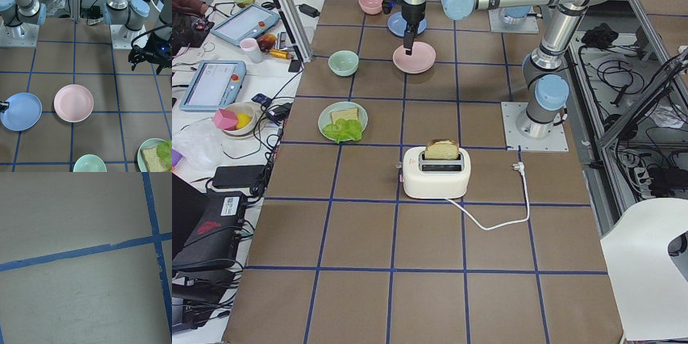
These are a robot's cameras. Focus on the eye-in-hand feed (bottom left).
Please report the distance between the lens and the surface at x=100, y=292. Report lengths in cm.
about 46.2 cm
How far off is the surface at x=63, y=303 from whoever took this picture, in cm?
about 47.1 cm
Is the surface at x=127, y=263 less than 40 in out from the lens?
yes
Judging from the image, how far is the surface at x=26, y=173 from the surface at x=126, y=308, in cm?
about 23.0 cm
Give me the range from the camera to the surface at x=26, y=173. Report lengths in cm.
about 45.9 cm
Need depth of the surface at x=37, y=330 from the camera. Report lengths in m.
about 0.481 m
